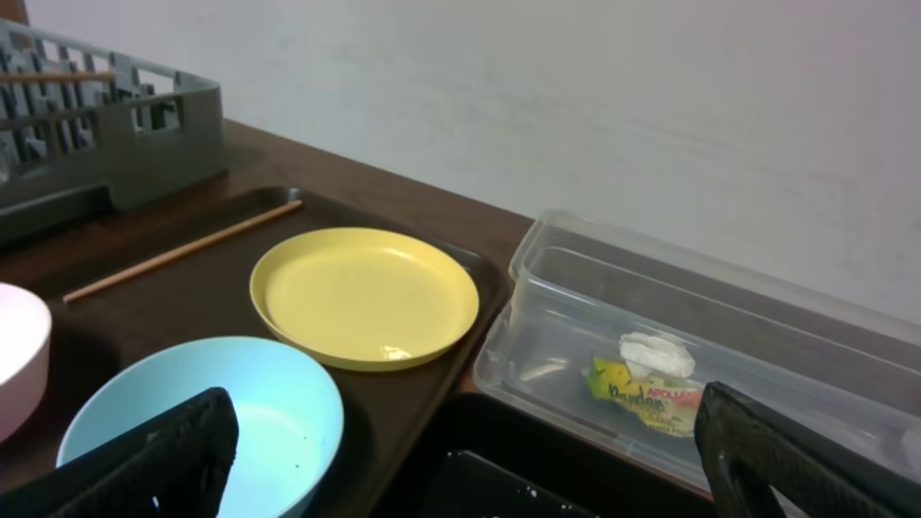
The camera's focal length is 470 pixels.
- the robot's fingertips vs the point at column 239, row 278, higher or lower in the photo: lower
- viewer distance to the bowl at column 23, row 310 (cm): 26
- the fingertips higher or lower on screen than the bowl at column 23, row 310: lower
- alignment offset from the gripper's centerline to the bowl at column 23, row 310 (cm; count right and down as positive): (-25, 6)
